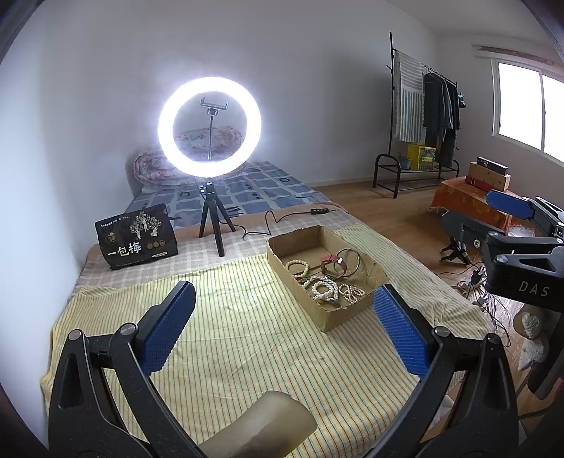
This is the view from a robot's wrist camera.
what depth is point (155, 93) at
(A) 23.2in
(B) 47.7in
B
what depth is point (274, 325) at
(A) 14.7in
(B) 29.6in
A
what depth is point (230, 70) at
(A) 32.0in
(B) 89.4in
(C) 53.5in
C
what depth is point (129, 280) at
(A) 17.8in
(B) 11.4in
A
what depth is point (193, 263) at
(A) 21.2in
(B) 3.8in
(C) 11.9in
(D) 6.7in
A
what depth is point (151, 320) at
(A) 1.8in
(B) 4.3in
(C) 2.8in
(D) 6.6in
C
